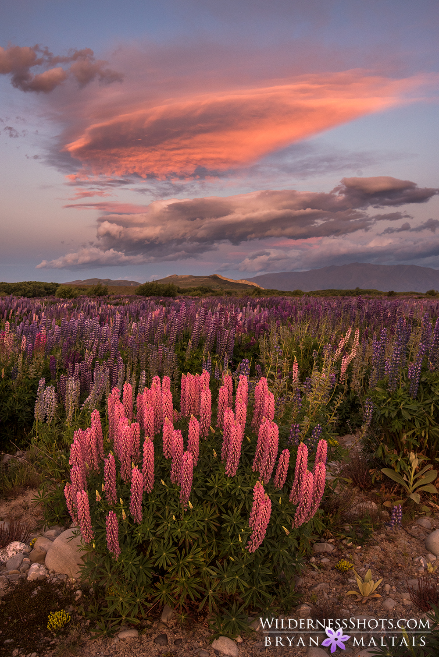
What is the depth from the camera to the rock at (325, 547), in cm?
439.5
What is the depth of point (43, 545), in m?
4.301
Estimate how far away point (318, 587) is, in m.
3.770
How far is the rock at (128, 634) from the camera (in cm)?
321.7
